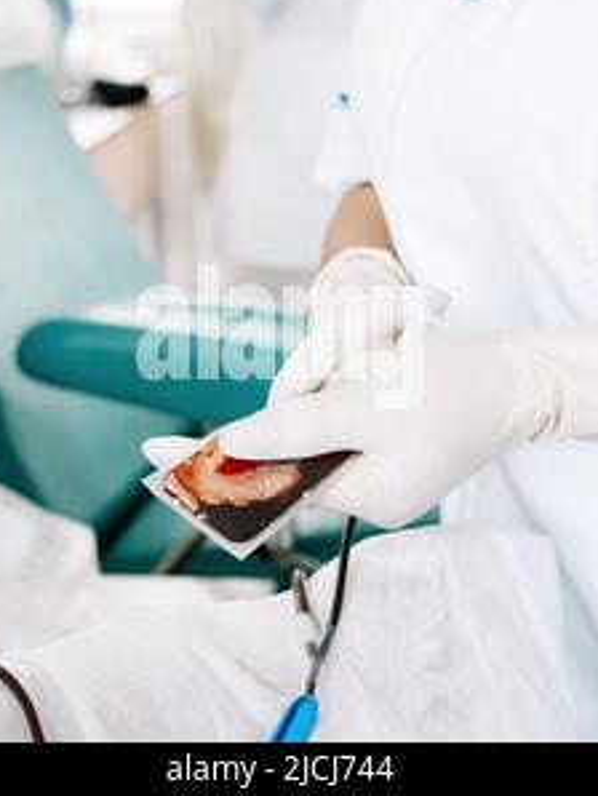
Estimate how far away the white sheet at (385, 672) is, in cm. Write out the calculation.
Endpoints: (5, 658), (555, 654)
Real size ≈ 34.3 cm
Size in pixels = √((555 - 5)² + (658 - 654)²) = 550 px
Focal length ≈ 1260 px
Depth = focal length × real size / size in pixels = 1260 × 34.3 / 550 = 78.6 cm
